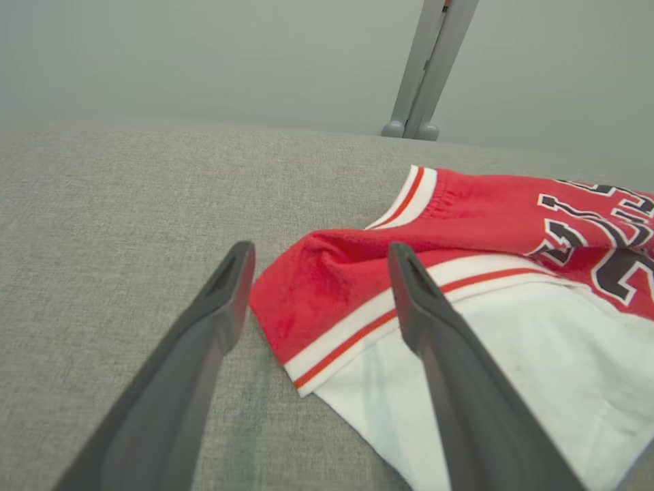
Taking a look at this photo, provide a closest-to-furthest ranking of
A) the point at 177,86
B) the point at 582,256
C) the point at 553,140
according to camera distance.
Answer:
the point at 582,256, the point at 177,86, the point at 553,140

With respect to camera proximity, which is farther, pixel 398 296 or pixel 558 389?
pixel 558 389

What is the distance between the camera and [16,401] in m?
0.132

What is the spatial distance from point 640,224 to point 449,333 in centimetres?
18.2

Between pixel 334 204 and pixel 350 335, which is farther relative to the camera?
pixel 334 204

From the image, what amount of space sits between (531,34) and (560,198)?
18.51 inches

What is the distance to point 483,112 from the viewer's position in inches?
23.84

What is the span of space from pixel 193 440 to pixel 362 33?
558mm

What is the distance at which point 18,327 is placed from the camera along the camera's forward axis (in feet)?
0.496

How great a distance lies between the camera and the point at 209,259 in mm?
191

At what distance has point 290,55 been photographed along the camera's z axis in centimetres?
50.1

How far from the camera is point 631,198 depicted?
0.690 feet

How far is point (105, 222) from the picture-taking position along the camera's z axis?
0.200m

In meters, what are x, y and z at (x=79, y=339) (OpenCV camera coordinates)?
(-0.118, 0.045, 0.152)

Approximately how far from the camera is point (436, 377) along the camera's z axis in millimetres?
72

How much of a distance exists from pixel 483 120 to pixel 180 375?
27.10 inches

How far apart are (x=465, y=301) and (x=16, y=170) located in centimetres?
31.0

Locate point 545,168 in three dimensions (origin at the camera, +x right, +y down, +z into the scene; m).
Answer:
(0.213, -0.075, 0.325)

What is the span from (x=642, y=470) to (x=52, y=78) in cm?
77.4

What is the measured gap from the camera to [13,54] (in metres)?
0.455

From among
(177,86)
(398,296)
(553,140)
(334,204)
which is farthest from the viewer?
(553,140)

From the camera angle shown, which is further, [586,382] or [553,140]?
[553,140]

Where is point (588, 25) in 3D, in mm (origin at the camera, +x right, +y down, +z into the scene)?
(408, -343, 500)
